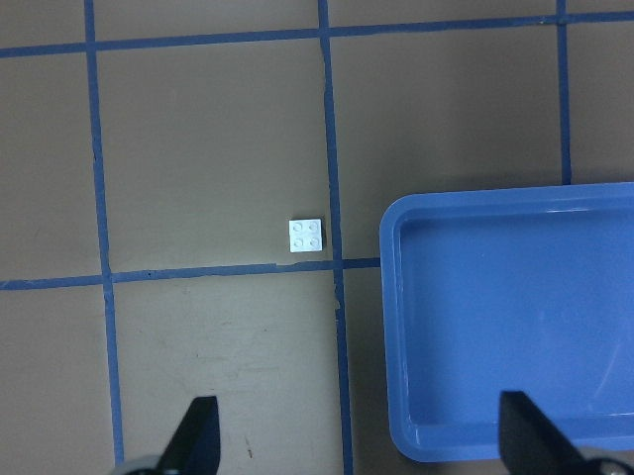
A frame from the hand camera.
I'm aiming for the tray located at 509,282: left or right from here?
right
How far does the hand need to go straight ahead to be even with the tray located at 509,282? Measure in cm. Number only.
31.8
